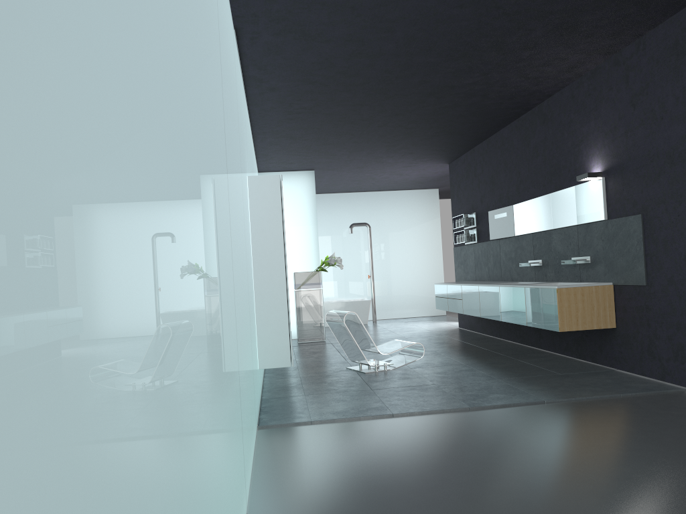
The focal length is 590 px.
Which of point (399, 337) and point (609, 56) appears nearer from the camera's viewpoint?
point (609, 56)

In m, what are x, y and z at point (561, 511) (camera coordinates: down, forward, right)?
(1.35, 3.32, 1.22)

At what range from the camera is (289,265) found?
13.3 metres

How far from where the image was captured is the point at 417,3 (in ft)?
17.6

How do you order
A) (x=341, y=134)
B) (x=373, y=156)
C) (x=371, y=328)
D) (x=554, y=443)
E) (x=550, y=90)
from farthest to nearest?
(x=371, y=328)
(x=373, y=156)
(x=341, y=134)
(x=550, y=90)
(x=554, y=443)

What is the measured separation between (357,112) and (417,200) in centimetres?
895

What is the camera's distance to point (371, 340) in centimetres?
824

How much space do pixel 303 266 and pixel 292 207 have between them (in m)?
1.34

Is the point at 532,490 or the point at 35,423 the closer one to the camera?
the point at 35,423

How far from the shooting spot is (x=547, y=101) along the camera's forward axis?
8.75m

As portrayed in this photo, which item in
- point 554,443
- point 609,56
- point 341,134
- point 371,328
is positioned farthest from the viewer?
point 371,328

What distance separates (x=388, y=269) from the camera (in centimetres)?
1743

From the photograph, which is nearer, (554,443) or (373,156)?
(554,443)

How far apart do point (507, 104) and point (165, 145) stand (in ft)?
27.1

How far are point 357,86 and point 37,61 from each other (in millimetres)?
7278

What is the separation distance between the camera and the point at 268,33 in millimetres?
5816

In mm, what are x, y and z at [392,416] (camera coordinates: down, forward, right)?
(1418, 5738, 482)

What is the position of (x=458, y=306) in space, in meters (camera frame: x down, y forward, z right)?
(0.68, 11.17, 2.17)

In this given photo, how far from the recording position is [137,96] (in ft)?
3.91

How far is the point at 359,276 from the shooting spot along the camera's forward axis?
17.3m

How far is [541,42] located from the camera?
6.49 m

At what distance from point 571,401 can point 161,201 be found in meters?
5.50

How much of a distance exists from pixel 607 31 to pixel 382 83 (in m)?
2.63
